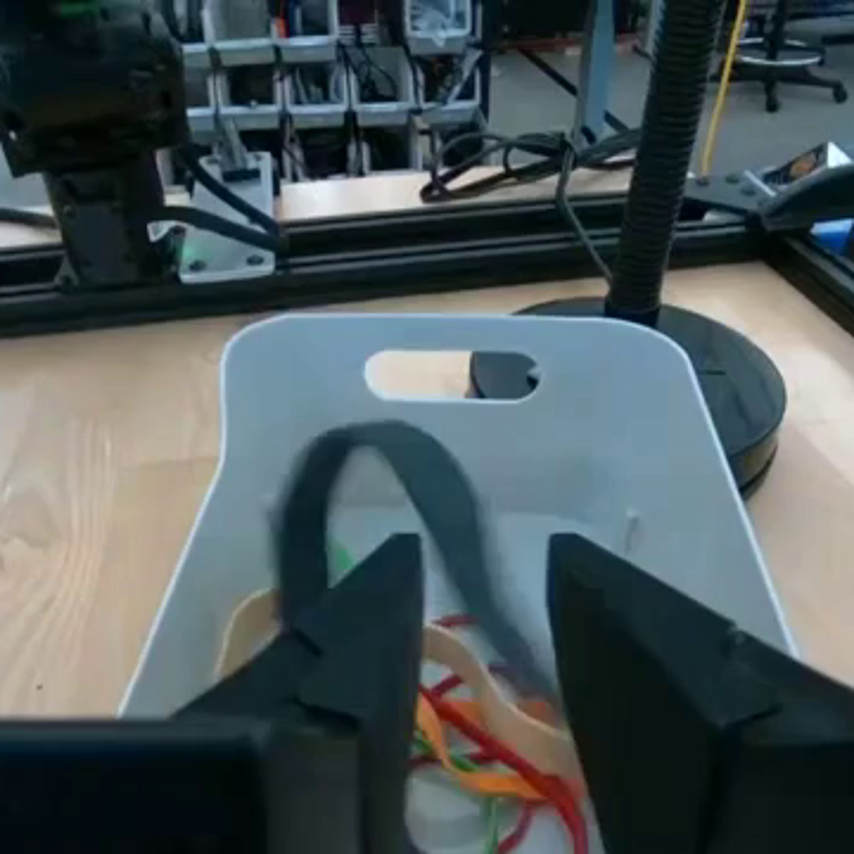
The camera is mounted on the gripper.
Suppose a fan blew on the light grey bin seen at column 610, row 473 from the side that faces away from the centre of the picture. Which way would it get pushed, left or right?
left
If the image were mistakenly rotated a full 360 degrees, which side of centre would the light grey bin seen at column 610, row 473 land on, left or right?
right
